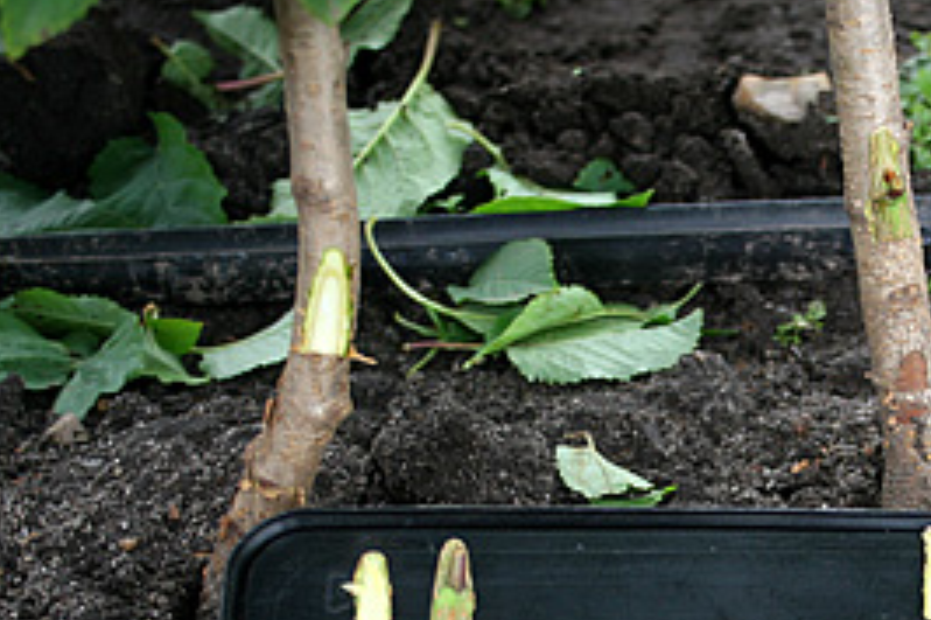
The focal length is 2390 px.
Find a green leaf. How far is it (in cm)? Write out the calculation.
Pixel: (607, 352)
Endpoints: (512, 362), (698, 338)
Size in pixels = √((698 − 512)² + (362 − 338)²) = 188 px
True size ≈ 6.4 cm
Depth = focal length × true size ÷ size in pixels = 2390 × 6.4 ÷ 188 = 81.4 cm
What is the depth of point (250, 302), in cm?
85.3
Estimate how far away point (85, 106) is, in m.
0.902
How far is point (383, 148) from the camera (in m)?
0.908
